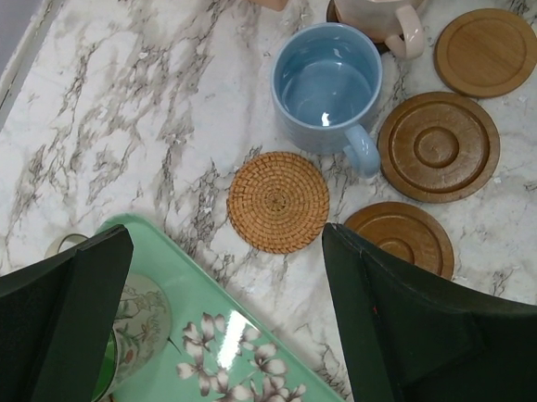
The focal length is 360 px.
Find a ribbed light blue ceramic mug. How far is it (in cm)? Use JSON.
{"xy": [327, 69], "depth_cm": 36.2}
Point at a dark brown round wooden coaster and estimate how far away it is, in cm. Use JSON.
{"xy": [400, 228], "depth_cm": 35.1}
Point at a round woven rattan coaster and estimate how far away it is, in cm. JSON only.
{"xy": [278, 198], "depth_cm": 38.2}
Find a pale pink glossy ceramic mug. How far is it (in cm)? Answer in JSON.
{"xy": [385, 6], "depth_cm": 29.5}
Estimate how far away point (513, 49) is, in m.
0.345
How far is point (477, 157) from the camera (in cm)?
34.2
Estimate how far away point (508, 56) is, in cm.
34.6
